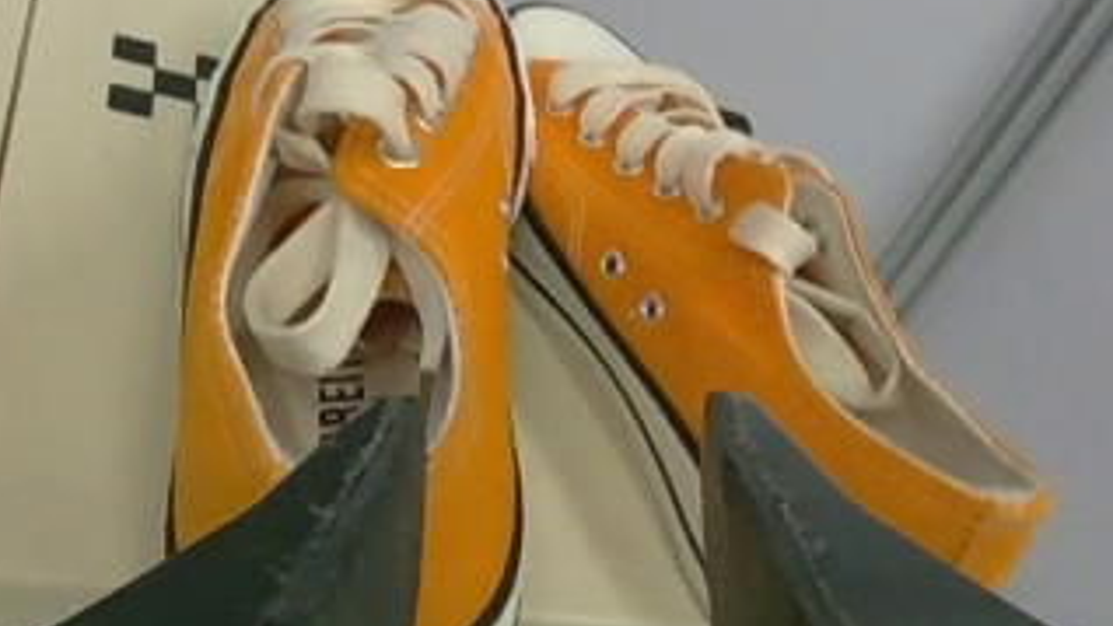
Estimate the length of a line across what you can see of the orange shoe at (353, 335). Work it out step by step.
Actual size ≈ 6.0 cm
Edge pixels: (184, 331), (505, 339)
Size in the image = √((505 − 184)² + (339 − 331)²) = 321 px
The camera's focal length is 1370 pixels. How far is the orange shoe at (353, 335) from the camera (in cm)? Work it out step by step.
Distance = focal length × actual size ÷ size in the image = 1370 × 6.0 ÷ 321 = 25.6 cm
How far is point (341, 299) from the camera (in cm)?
25.7
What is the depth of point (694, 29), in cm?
75.1
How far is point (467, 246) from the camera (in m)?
0.269
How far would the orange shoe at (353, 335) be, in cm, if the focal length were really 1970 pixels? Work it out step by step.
Distance = focal length × actual size ÷ size in the image = 1970 × 6.0 ÷ 321 = 36.8 cm
